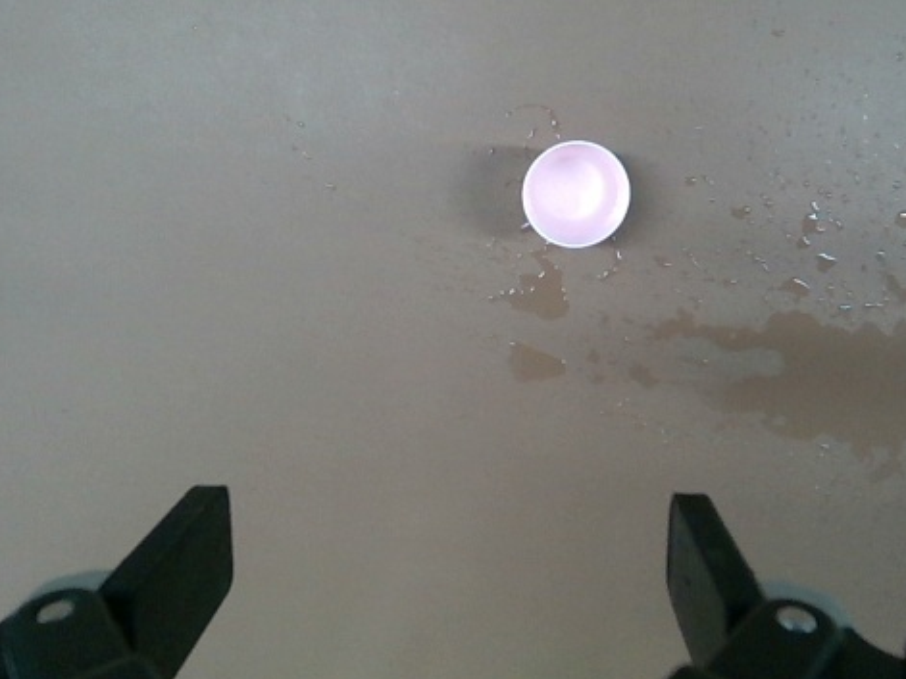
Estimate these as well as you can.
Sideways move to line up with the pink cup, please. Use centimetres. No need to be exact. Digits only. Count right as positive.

+7

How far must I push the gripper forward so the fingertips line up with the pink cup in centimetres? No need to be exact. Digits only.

41

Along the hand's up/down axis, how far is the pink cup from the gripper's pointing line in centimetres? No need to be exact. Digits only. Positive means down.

-7

